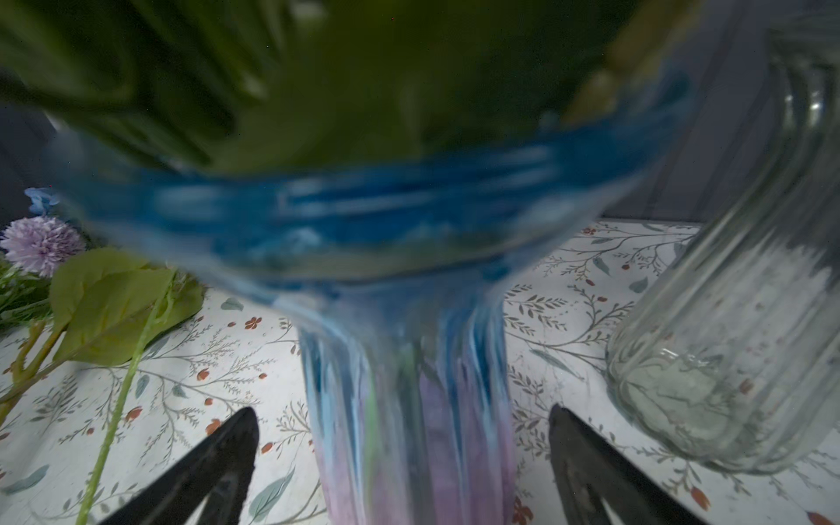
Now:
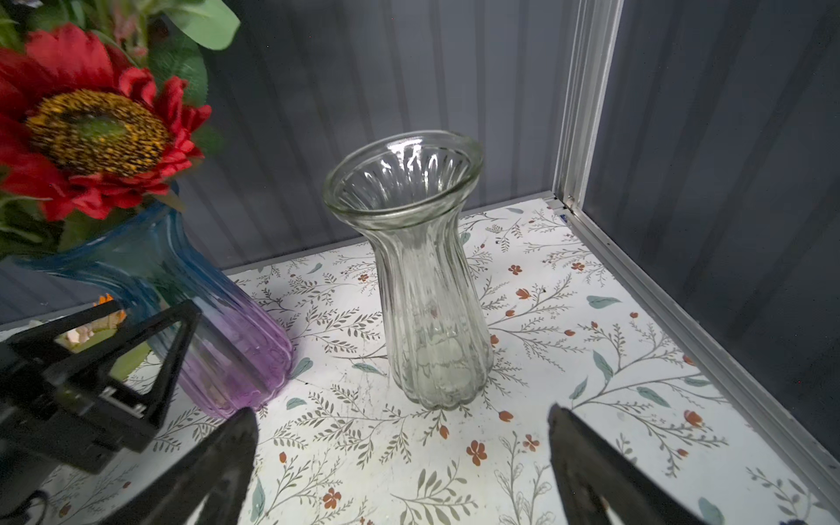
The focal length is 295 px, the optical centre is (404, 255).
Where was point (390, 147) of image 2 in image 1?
out of view
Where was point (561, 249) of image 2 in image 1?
out of view
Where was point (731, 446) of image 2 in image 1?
out of view
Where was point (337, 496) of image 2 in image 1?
[528, 513]
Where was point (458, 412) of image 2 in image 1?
[723, 480]
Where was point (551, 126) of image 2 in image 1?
out of view
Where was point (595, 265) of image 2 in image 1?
out of view
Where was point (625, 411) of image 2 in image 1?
out of view
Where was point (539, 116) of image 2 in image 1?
out of view
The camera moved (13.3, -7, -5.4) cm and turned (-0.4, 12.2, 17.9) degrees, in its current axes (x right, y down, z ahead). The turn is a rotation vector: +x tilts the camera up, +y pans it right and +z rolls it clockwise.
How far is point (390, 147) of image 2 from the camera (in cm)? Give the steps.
Match in image 1: out of view, so can't triangulate
Depth ≈ 20.6 cm
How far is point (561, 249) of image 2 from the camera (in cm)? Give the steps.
Match in image 1: out of view, so can't triangulate
Depth ≈ 39.5 cm
